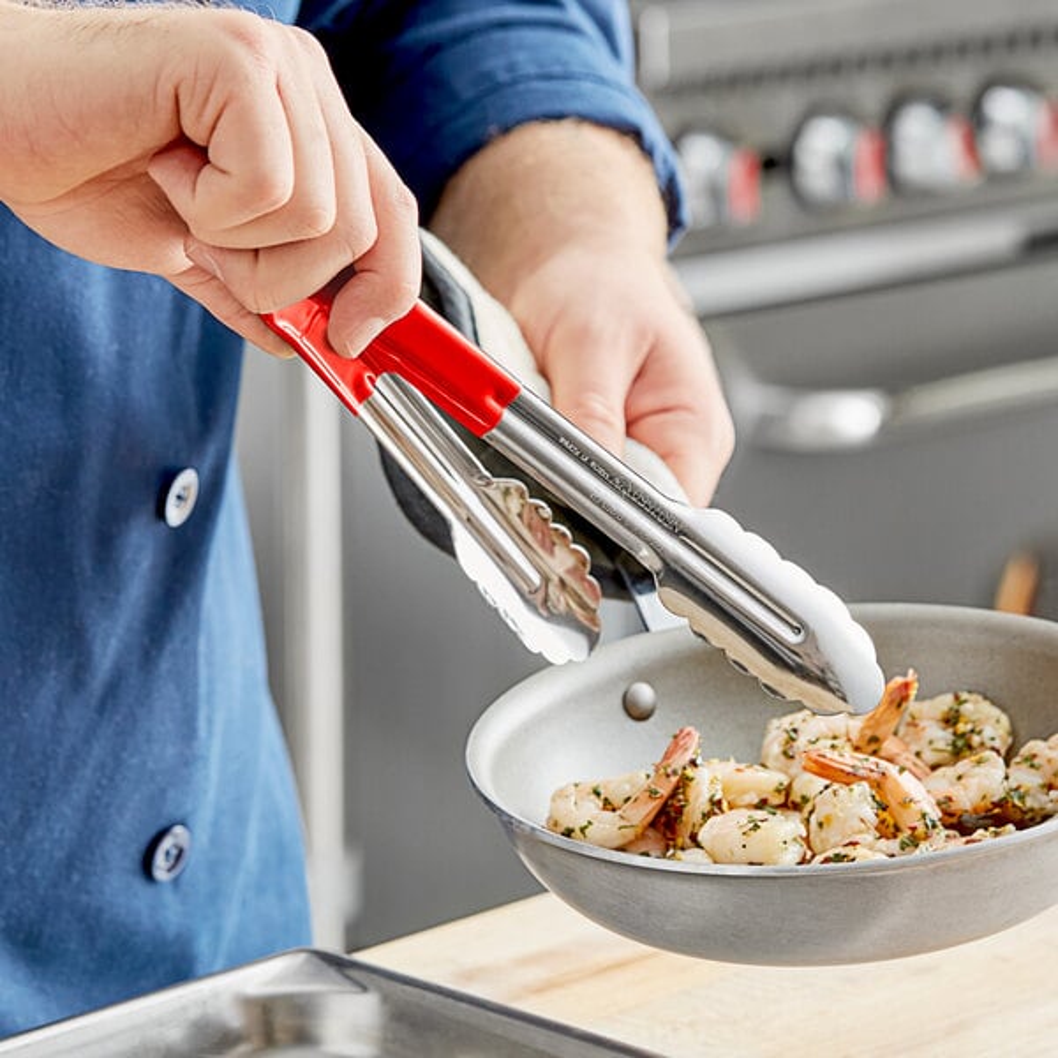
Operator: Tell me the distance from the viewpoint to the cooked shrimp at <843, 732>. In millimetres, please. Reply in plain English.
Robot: The camera sees the cooked shrimp at <843, 732> at a depth of 988 millimetres.
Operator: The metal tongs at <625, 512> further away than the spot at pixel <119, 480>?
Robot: No.
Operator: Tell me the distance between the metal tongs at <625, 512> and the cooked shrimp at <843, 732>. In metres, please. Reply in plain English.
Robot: The direct distance between the metal tongs at <625, 512> and the cooked shrimp at <843, 732> works out to 0.142 metres.
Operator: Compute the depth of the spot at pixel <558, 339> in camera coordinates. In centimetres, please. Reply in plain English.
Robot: The distance from the camera to the spot at pixel <558, 339> is 103.5 centimetres.
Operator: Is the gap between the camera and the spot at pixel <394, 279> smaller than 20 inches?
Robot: No.
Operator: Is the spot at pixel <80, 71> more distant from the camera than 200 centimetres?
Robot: No.
